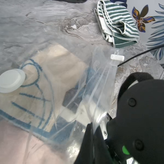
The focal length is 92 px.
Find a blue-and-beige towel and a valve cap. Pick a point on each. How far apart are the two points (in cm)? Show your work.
Blue-and-beige towel: at (50, 74), depth ≈ 25.9 cm
Valve cap: at (10, 81), depth ≈ 21.3 cm
Offset across the image ≈ 7.1 cm
Depth offset = 25.9 − 21.3 = 4.6 cm
Total distance = √(offset across the image² + depth offset²) = √(7.1² + 4.6²) = 8.5 cm
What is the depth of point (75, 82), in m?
0.279
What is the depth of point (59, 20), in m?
0.325
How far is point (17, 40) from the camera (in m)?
0.253
